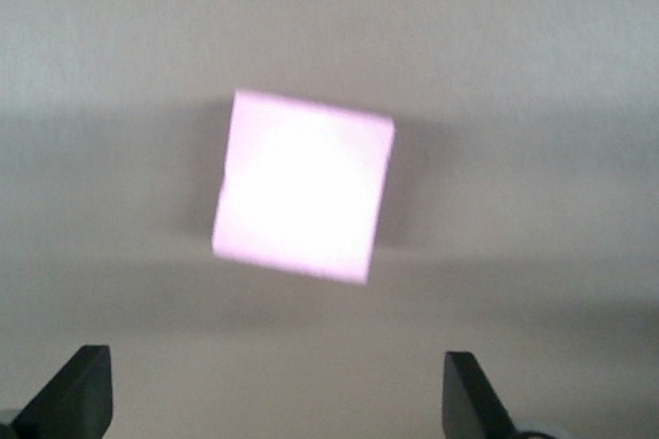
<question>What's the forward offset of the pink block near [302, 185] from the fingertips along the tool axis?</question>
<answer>5 centimetres</answer>
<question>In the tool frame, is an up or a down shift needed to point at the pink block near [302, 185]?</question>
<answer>up</answer>
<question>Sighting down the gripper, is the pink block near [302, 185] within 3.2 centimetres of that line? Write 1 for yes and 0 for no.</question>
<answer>0</answer>
